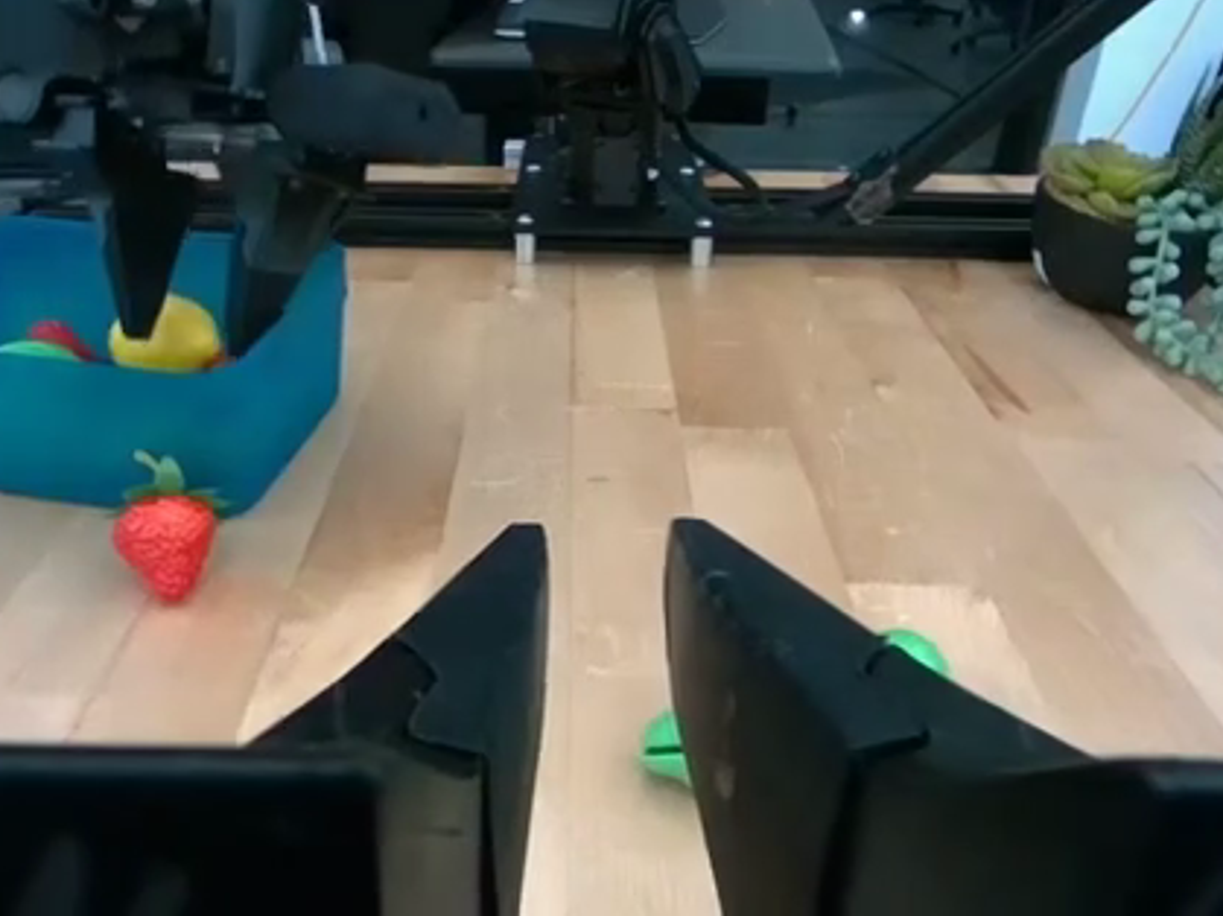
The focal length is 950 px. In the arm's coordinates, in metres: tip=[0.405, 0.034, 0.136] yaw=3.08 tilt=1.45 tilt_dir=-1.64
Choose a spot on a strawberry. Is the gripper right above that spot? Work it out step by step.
Strawberry: at (161, 526)
Going straight down, the gripper lands: below the image
Error right in the image ~ -0.127 m
Error up in the image ~ 0.163 m
Image right, in the arm's axes = (cos(yaw), sin(yaw)) = (cos(3.08), sin(3.08)) = (-0.998, 0.062)
Image up, in the arm's axes = (-sin(yaw), cos(yaw)) = (-0.062, -0.998)
Move = error right * image right + error up * image up = -0.127 * (-0.998, 0.062) + 0.163 * (-0.062, -0.998) = (0.117, -0.171) m
Goal = tip + move = (0.405, 0.034) + (0.117, -0.171) = (0.522, -0.137) m
Distance to move = sqrt(0.117**2 + (-0.171)**2) = 0.207 m
Lined up (within 0.02 m)? 0.207 >= 0.02, so no
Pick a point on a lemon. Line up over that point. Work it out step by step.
Lemon: at (182, 348)
Going straight down, the gripper lands: below the image
Error right in the image ~ -0.157 m
Error up in the image ~ 0.281 m
Image right, in the arm's axes = (cos(yaw), sin(yaw)) = (cos(3.08), sin(3.08)) = (-0.998, 0.062)
Image up, in the arm's axes = (-sin(yaw), cos(yaw)) = (-0.062, -0.998)
Move = error right * image right + error up * image up = -0.157 * (-0.998, 0.062) + 0.281 * (-0.062, -0.998) = (0.139, -0.290) m
Goal = tip + move = (0.405, 0.034) + (0.139, -0.290) = (0.544, -0.256) m
Distance to move = sqrt(0.139**2 + (-0.290)**2) = 0.322 m
Lined up before the move (within 0.02 m)? 0.322 >= 0.02, so no
